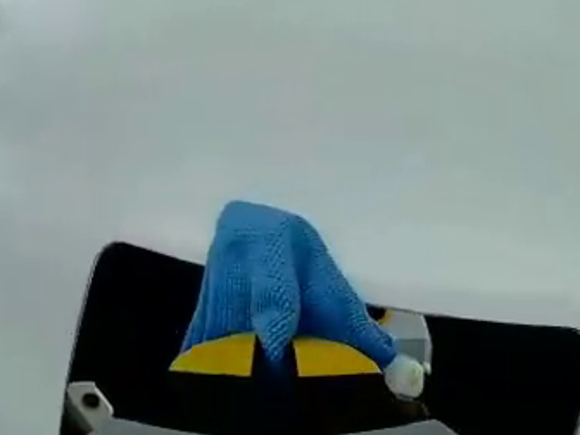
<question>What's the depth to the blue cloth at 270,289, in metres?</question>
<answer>It's 0.111 m away.</answer>
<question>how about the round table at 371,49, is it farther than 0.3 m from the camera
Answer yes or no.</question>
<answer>No.</answer>
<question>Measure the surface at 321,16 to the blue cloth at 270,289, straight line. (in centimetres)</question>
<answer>Straight line: 14.7 cm.</answer>
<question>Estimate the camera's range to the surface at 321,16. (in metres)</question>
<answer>Depth: 0.175 m.</answer>
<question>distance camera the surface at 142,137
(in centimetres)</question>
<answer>Somewhere near 17.9 cm.</answer>
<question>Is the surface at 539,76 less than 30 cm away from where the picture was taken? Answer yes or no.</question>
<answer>Yes.</answer>
